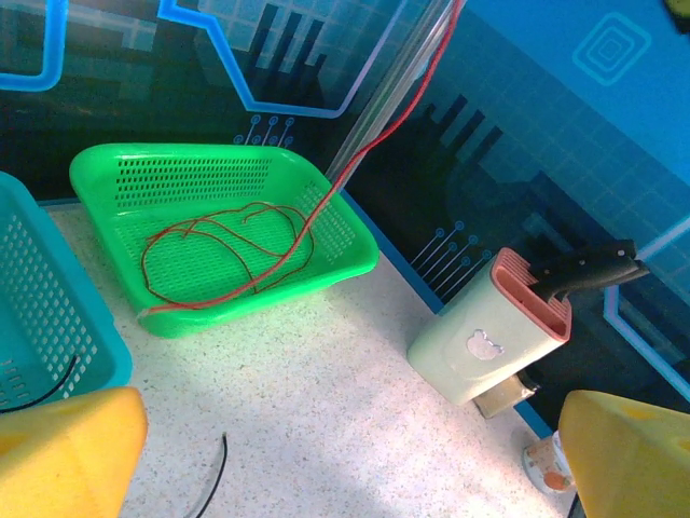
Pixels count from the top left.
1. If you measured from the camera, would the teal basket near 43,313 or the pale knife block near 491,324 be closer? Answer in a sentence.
That's the teal basket.
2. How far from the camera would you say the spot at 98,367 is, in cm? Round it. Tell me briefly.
Close to 34 centimeters.
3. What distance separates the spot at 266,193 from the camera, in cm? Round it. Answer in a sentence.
Its depth is about 73 centimeters.
